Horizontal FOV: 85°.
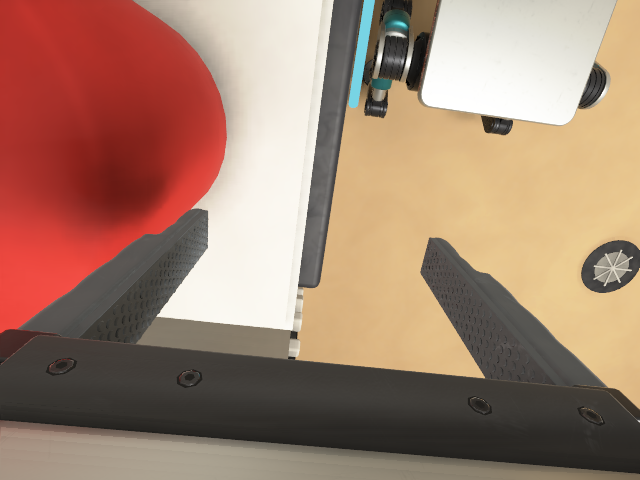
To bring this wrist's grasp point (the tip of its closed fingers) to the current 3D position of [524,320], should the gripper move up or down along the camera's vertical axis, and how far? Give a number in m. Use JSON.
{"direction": "down", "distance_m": 0.028}

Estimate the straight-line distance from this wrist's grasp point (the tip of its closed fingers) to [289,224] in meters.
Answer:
0.252

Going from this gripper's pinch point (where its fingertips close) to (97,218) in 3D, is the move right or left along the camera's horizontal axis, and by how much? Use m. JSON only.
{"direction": "left", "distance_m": 0.109}

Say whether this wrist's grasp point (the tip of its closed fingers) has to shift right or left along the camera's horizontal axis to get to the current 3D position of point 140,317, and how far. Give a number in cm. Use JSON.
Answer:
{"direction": "left", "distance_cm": 6.4}

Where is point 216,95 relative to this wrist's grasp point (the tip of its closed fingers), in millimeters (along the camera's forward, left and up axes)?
(149, 104, 149)

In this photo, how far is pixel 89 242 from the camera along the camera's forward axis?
17.7cm

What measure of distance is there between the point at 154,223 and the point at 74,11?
0.119m

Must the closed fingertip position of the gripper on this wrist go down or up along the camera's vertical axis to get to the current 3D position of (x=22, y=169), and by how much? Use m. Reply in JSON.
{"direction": "up", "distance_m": 0.032}

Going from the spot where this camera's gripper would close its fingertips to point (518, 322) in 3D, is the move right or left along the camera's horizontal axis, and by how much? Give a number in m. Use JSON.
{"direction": "right", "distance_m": 0.072}

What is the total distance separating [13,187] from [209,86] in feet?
0.751

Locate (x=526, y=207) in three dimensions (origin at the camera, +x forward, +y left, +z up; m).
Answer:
(1.464, -0.862, 0.136)

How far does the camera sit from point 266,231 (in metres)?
0.459

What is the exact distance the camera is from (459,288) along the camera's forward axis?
16.2 cm

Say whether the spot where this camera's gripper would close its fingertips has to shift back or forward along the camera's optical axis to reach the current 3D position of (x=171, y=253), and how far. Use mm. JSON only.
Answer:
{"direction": "back", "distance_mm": 61}

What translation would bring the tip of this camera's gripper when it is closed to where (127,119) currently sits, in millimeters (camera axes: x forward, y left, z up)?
(-28, 98, 63)

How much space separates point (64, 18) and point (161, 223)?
129mm

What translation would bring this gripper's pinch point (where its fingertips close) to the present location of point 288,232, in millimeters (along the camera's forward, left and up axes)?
(252, 40, 11)

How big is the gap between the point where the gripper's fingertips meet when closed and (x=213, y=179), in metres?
0.222

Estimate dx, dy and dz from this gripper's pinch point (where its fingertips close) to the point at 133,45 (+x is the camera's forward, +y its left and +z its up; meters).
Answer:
(-0.004, 0.108, 0.115)

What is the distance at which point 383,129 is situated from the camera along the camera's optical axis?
4.399 ft
